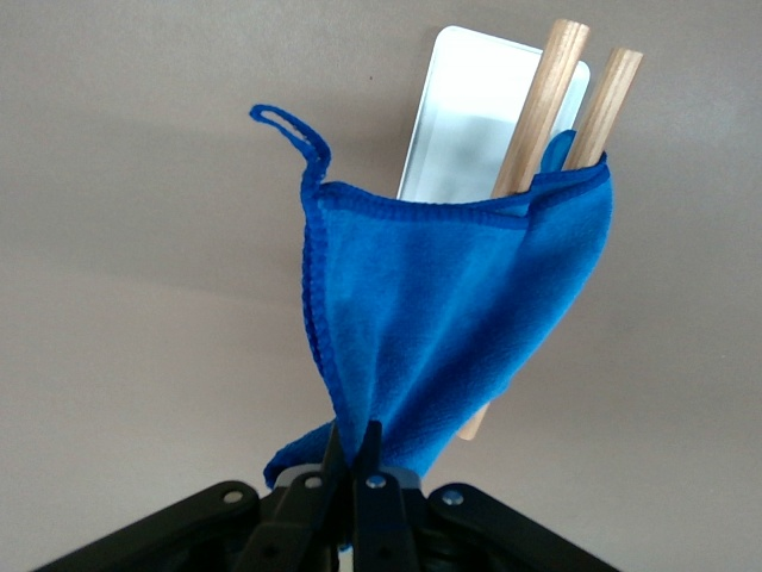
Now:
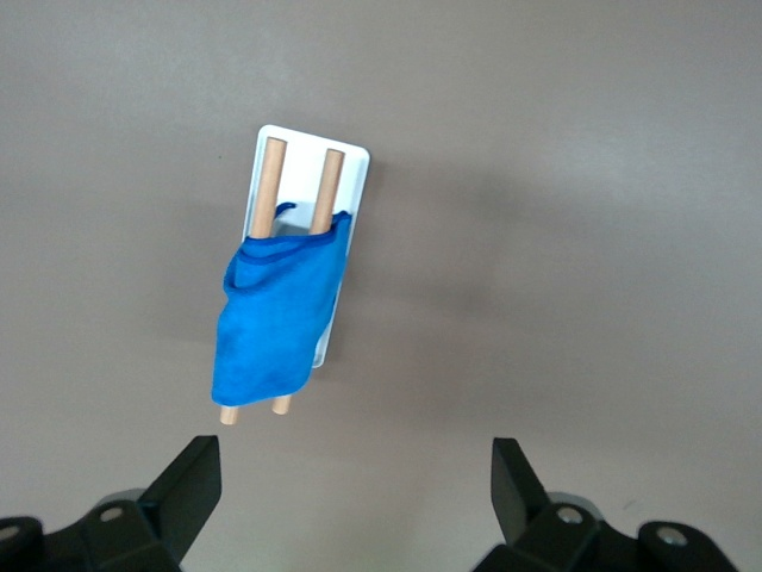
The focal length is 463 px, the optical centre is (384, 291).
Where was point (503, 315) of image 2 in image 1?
[718, 295]
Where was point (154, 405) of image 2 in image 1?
[262, 410]
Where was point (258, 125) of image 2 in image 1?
[434, 28]
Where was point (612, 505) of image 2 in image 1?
out of view
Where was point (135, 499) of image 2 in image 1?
on the gripper
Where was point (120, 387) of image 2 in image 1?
[221, 389]
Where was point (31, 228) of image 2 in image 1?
[106, 183]
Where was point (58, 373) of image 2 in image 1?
[144, 373]
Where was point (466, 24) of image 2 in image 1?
out of view
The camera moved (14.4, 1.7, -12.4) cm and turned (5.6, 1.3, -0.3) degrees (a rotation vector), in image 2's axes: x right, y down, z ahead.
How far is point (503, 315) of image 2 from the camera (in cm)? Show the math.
Same point in image 1: (718, 295)
Lens distortion: small
Without the rotation = (718, 295) rotated by (-5.6, -1.3, 0.3) degrees = (704, 342)
Disparity in x = 704 - 503 = 201 px
Pixels from centre = 704 - 384 = 320 px
Depth = (focal length * move right - pixels from centre * move ahead) / disparity = (463 * 14.4 - 320 * (-12.4)) / 201 = (6667.2 - (-3968)) / 201 = 10635.2 / 201 = 52.9 cm
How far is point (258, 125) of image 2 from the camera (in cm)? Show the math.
Same point in image 1: (434, 28)
Lens distortion: small
Without the rotation = (434, 28) rotated by (-5.6, -1.3, 0.3) degrees = (422, 86)
Disparity in x = 422 - 258 = 164 px
Pixels from centre = 422 - 384 = 38 px
Depth = (focal length * move right - pixels from centre * move ahead) / disparity = (463 * 14.4 - 38 * (-12.4)) / 164 = (6667.2 - (-471.2)) / 164 = 7138.4 / 164 = 43.5 cm
